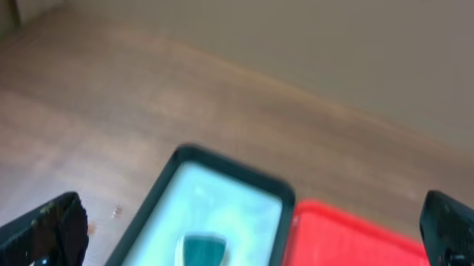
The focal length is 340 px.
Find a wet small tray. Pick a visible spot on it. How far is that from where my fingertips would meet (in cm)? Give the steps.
Where the fingertips would meet: at (251, 209), depth ~ 9.5 cm
Wet small tray: at (217, 200), depth ~ 48.5 cm
Ahead = object depth - fingertip depth = 48.5 - 9.5 = 39.0 cm
Right of the fingertips ~ -5.2 cm
Down from the fingertips ~ 12.4 cm
Total distance = sqrt(ahead**2 + right**2 + down**2) = sqrt(39.0**2 + (-5.2)**2 + 12.4**2) = 41.3 cm
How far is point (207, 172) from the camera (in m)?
0.515
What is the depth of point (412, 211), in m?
0.558
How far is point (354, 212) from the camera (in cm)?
53.1
